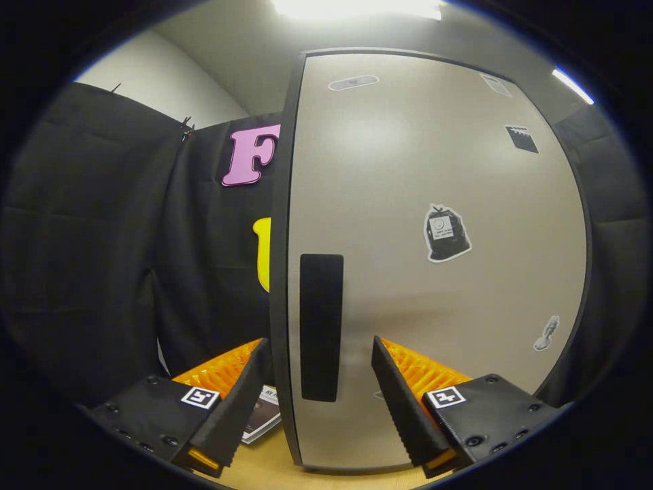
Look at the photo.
- Estimate the distance between the camera and the spot at pixel (188, 321). Tell me briefly.
- 72.8 centimeters or so.
- how far is the spot at pixel (400, 388) from the spot at pixel (383, 126) in real life
Answer in a sentence.
- They're about 24.3 centimeters apart.
- Tell me if the spot at pixel (408, 214) is farther away than the spot at pixel (219, 222).
- Nope.
- Who's farther from the camera here, the spot at pixel (400, 388) or the spot at pixel (302, 133)? Answer in a sentence.
- The more distant is the spot at pixel (302, 133).
- Need depth of the spot at pixel (396, 371) from the camera. Tell me briefly.
- About 9.5 centimeters from the camera.
- What's the spatial distance between the spot at pixel (302, 133) and the spot at pixel (219, 222)? Tell me briefly.
- Around 70.3 centimeters, point to point.
- Looking at this photo, what's the depth of the spot at pixel (383, 126)? Answer in a sentence.
- It's about 18.9 centimeters away.
